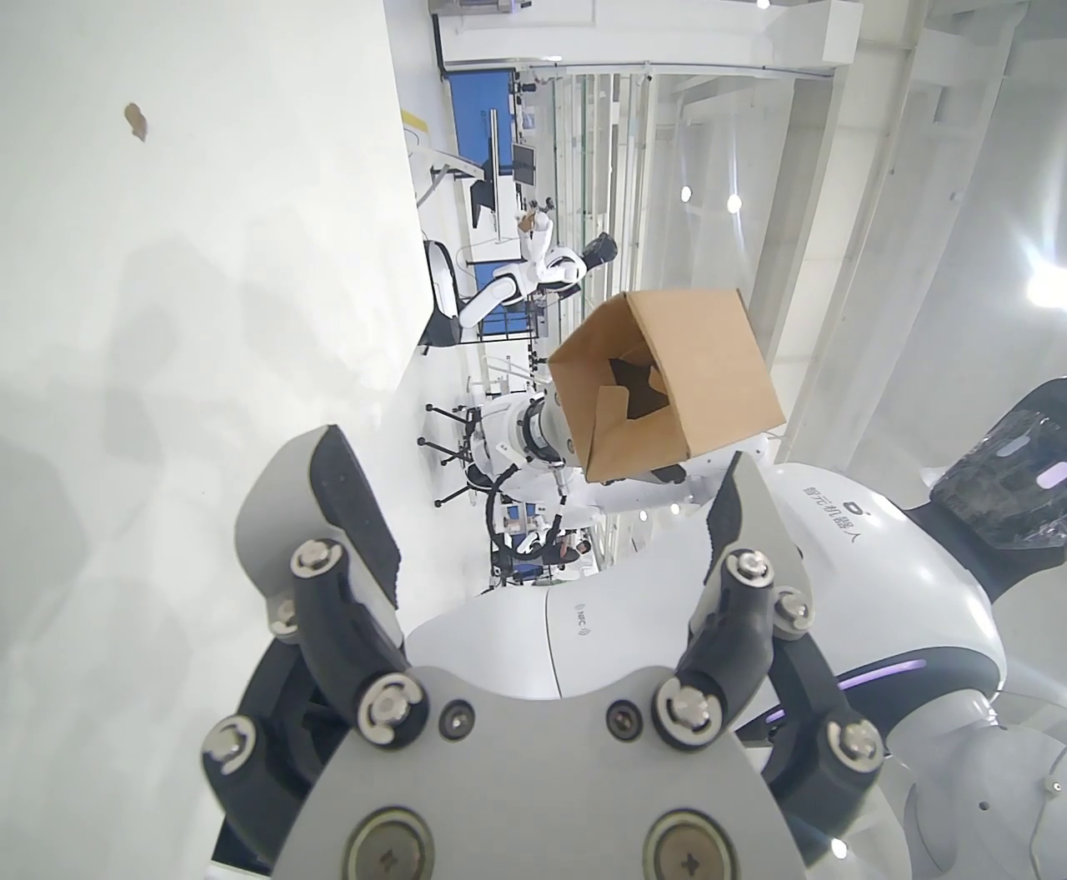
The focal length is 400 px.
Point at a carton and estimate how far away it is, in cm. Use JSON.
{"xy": [707, 367], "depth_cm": 18.7}
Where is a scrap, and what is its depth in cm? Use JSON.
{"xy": [134, 121], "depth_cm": 13.8}
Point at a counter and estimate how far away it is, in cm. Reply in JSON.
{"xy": [209, 248], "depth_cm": 18.0}
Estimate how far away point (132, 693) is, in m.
0.119
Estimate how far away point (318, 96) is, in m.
0.305
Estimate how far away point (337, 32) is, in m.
0.342
